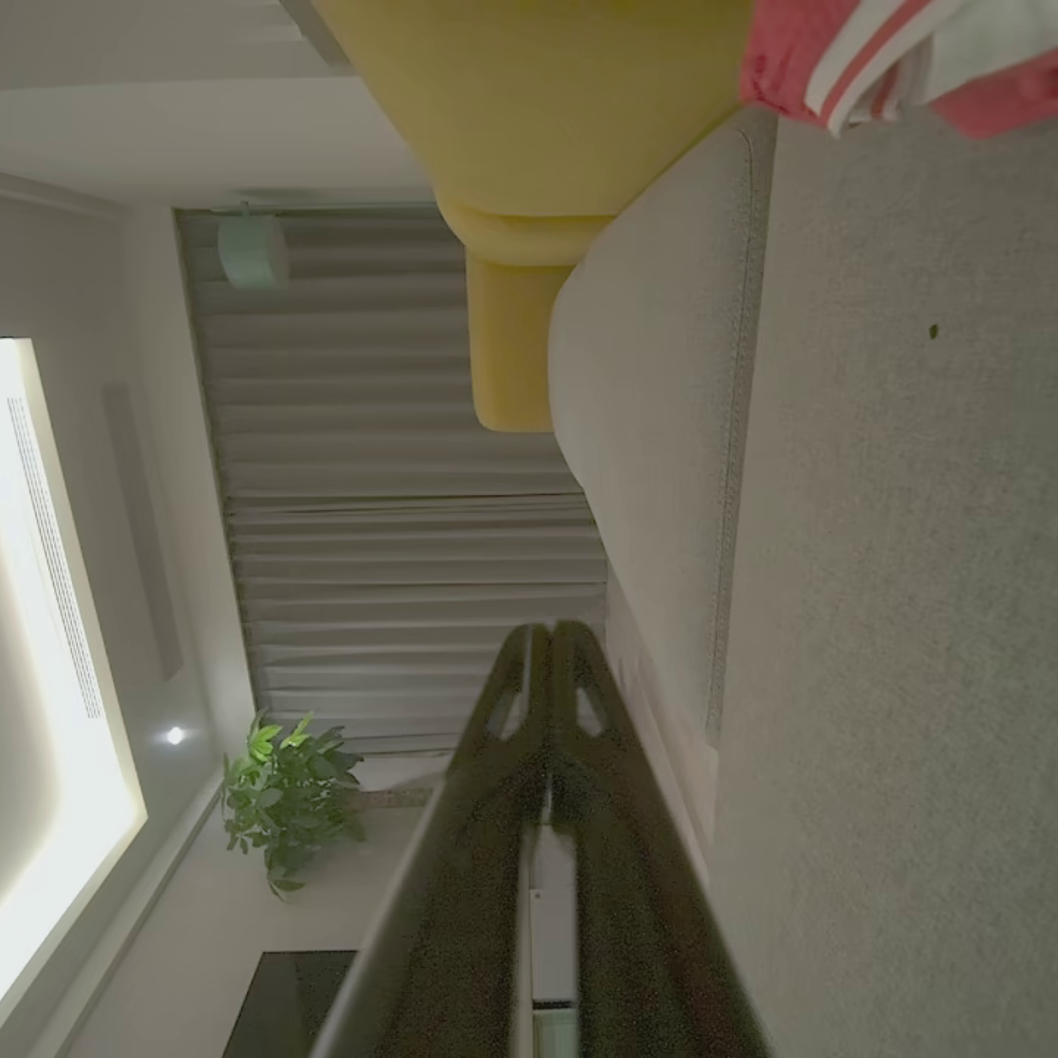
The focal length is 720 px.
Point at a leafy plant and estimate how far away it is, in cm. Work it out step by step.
Location: (290, 783)
Edges: (289, 734), (295, 890)
Size in pixels = √((295 - 289)² + (890 - 734)²) = 156 px
True size ≈ 71.9 cm
Depth = focal length · true size / size in pixels = 720 · 71.9 / 156 = 331.8 cm
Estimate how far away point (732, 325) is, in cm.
53.7
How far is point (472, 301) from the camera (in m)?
2.687
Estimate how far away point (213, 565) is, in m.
3.774
